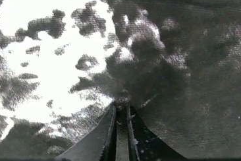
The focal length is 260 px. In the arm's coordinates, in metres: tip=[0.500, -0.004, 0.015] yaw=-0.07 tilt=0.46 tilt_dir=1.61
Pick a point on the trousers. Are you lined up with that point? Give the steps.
Trousers: at (210, 49)
Where the gripper would land: (120, 112)
Error right in the picture ≈ 0.045 m
Error up in the picture ≈ 0.040 m
Picture right, in the arm's axes = (cos(yaw), sin(yaw)) = (cos(-0.07), sin(-0.07)) = (0.998, -0.070)
Picture up, in the arm's axes = (-sin(yaw), cos(yaw)) = (0.070, 0.998)
Move = error right · picture right + error up · picture up = 0.045 · (0.998, -0.070) + 0.040 · (0.070, 0.998) = (0.048, 0.037) m
Target = tip + move = (0.500, -0.004) + (0.048, 0.037) = (0.548, 0.033) m
Length of the move = √(0.048² + 0.037²) = 0.061 m
Lined up (within 0.02 m)? 0.061 ≥ 0.02, so no
